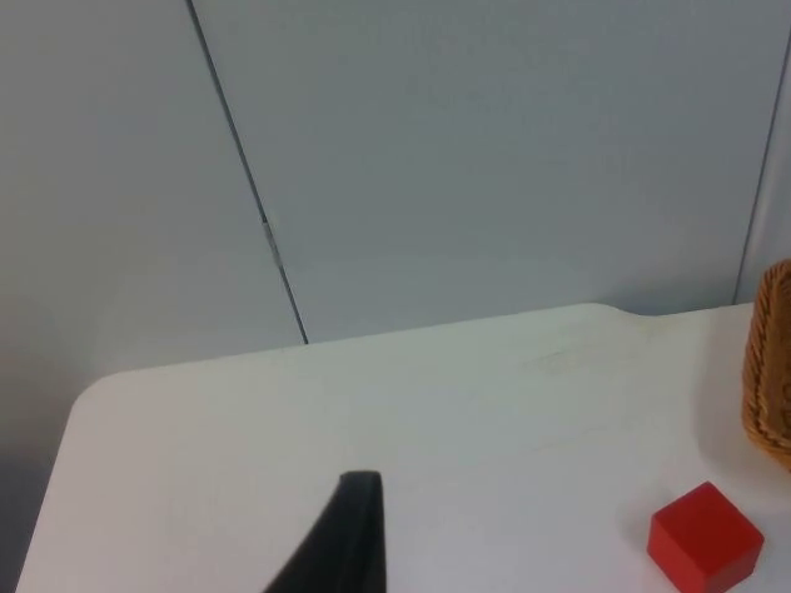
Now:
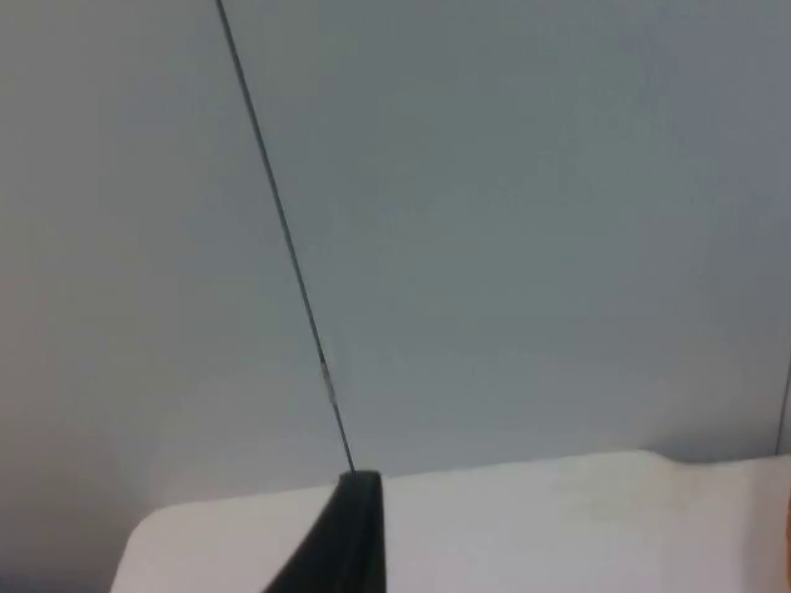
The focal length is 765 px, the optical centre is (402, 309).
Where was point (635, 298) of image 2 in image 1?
[597, 141]
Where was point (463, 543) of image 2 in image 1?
[419, 400]
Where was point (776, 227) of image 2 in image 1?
[749, 57]
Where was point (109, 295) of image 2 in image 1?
[20, 146]
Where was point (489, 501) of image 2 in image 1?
[445, 358]
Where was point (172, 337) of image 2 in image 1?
[96, 192]
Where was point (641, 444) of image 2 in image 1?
[598, 297]
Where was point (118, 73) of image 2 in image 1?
out of view
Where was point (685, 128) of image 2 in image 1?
out of view
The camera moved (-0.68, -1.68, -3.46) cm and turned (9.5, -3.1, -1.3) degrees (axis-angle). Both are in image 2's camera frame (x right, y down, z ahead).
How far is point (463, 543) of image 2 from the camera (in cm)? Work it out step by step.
In image 1: (419, 400)
Lens distortion: small
With the camera's turn undone = (419, 400) rotated by (-9.5, 3.1, 1.3) degrees = (458, 534)
Parallax in y = 534 - 543 = -9 px, too small to triangulate
Estimated depth: about 66.2 cm
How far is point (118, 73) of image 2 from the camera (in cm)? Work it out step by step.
In image 1: out of view, so can't triangulate
Estimated depth: about 48.5 cm
